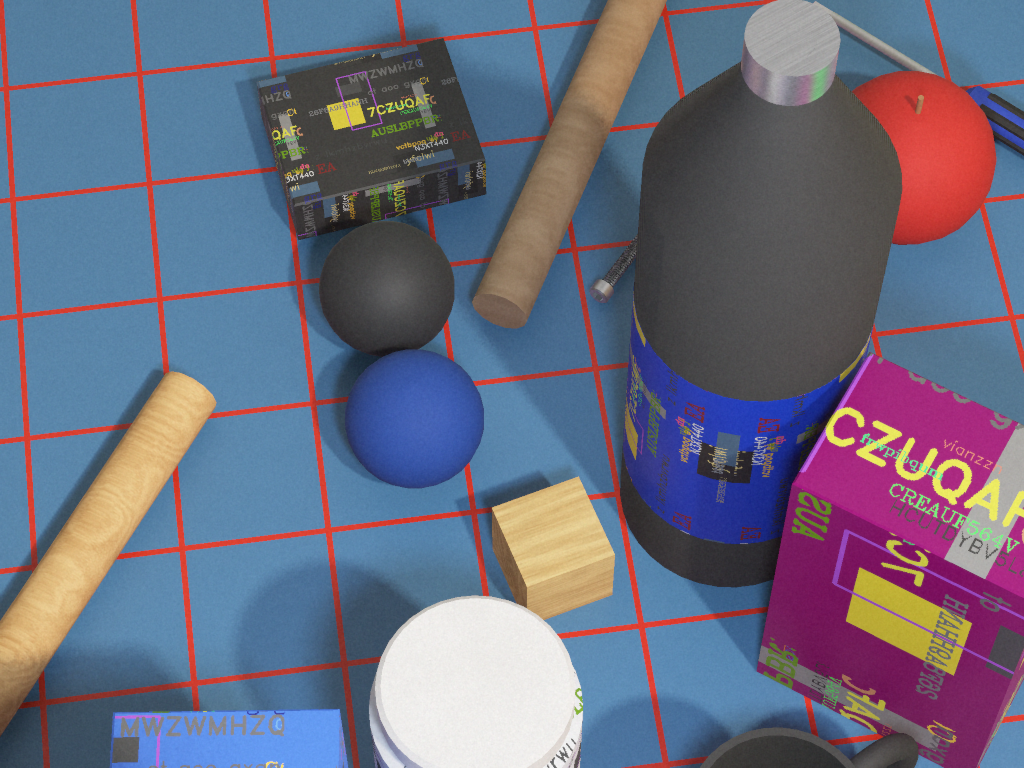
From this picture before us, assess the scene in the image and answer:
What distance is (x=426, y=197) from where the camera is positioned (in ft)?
3.897

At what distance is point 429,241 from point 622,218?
0.339 ft

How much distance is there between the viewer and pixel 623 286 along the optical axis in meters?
1.177

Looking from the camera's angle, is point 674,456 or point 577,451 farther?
point 577,451

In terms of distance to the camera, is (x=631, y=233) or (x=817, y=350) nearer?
(x=817, y=350)

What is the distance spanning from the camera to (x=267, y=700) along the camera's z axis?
3.554ft

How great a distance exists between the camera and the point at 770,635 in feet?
3.459

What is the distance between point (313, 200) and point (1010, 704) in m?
0.358

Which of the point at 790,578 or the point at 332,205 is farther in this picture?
the point at 332,205

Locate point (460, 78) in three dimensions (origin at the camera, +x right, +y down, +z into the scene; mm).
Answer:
(-23, -137, 1231)

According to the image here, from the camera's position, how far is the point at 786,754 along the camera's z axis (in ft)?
3.236

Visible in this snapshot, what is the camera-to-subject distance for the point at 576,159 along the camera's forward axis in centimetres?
118.1

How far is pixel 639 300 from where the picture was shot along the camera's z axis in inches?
38.43

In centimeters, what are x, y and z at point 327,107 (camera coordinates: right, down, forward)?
(-8.0, -12.0, 118.9)

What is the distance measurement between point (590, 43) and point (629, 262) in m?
0.107

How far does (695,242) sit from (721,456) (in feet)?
0.425

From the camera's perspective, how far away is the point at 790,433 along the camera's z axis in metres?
0.997
